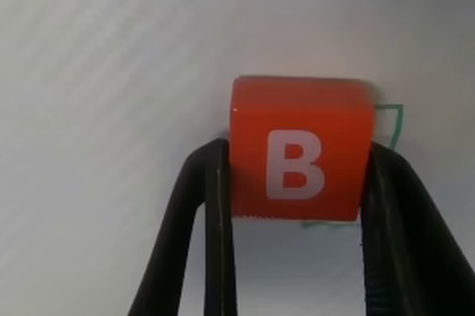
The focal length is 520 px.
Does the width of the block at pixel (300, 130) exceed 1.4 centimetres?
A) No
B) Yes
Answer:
B)
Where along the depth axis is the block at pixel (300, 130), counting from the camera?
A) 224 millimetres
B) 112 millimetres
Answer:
B)
